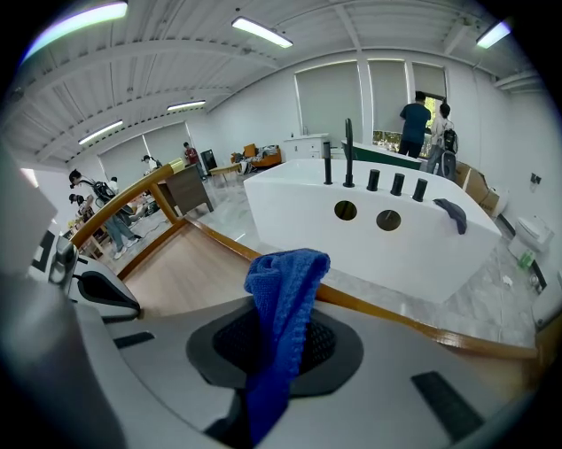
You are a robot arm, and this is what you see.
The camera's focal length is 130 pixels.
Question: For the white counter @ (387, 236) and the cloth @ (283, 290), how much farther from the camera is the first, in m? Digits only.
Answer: 0.487

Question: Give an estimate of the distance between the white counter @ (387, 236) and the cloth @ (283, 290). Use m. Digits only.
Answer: 0.705

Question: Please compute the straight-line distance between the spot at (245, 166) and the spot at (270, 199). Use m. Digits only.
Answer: 3.250

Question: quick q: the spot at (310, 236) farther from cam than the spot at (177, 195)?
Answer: No

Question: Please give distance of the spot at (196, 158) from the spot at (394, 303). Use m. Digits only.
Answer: 5.963

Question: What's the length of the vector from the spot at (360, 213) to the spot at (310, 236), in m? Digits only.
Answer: 0.344

